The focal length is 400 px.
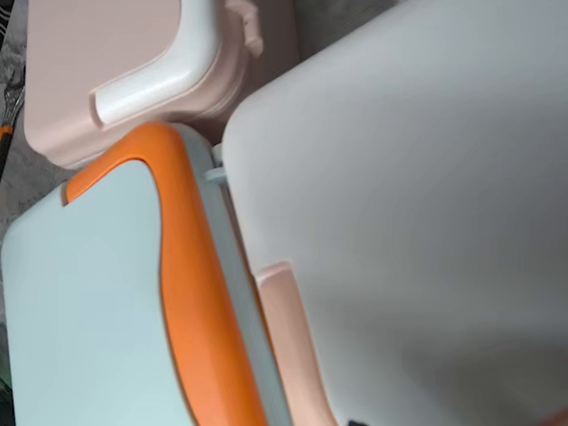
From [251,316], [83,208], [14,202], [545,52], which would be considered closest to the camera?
[545,52]

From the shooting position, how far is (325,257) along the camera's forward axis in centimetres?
16.3

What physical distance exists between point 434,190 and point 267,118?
0.225 feet

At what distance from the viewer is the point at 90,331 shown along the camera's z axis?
0.582 feet

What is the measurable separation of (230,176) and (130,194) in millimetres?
51

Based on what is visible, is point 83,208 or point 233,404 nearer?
point 233,404

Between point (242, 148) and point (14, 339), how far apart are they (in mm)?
167

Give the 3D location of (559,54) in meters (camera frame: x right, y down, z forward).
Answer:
(0.075, -0.042, 0.143)

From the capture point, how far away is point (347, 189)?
0.16 m

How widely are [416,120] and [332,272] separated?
2.25 inches

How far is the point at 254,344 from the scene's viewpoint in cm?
16.5

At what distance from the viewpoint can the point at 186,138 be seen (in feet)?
0.62

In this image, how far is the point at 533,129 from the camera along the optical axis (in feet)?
0.47

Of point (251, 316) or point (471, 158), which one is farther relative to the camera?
point (251, 316)

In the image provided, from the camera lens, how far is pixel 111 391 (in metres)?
0.17

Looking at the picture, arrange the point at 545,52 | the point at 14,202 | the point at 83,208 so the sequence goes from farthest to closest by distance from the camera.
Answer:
the point at 14,202 > the point at 83,208 > the point at 545,52

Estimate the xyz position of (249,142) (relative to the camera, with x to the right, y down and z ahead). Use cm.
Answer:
(-1.7, -2.9, 17.9)

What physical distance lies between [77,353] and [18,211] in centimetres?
38.3

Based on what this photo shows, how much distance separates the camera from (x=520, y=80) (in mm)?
146

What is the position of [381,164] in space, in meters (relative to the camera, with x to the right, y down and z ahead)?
(0.032, -0.016, 0.157)

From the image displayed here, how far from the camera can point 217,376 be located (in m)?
0.15

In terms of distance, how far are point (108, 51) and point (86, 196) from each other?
7.9 cm

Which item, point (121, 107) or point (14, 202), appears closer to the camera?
point (121, 107)
